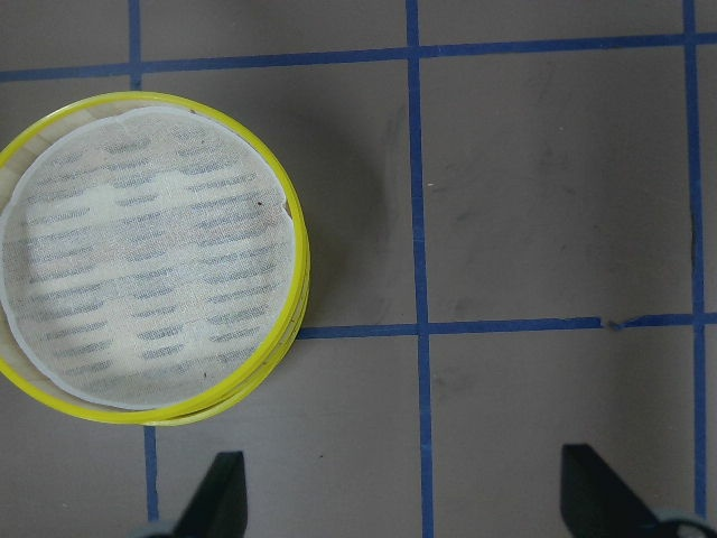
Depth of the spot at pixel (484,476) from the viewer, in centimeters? Around 45 centimetres.
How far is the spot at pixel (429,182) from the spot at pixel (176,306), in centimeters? Close to 23 centimetres.
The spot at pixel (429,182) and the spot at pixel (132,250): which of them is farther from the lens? My answer is the spot at pixel (429,182).
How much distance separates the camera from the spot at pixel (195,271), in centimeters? I'd say 37 centimetres.
